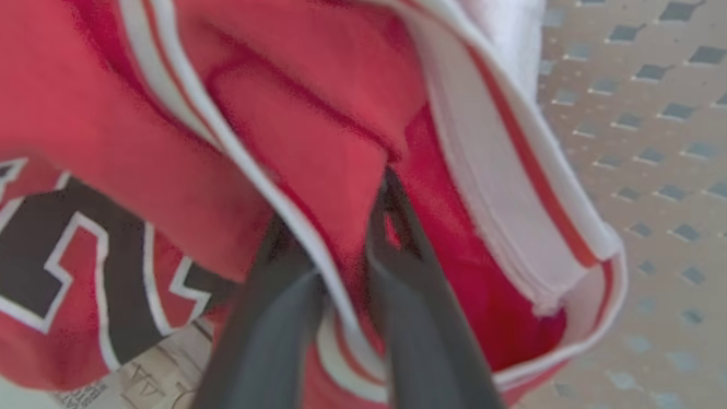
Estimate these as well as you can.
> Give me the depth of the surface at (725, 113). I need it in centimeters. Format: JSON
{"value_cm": 11.7}
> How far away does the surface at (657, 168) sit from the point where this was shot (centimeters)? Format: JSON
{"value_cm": 14.0}
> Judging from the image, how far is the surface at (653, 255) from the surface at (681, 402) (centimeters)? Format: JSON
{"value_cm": 3.9}
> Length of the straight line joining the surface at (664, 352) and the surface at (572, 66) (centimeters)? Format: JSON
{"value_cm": 8.4}
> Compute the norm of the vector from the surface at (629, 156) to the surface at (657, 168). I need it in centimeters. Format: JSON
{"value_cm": 0.8}
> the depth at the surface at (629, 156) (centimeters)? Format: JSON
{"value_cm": 14.5}
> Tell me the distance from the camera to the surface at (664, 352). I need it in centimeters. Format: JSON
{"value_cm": 15.5}
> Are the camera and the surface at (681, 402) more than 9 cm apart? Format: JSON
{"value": true}
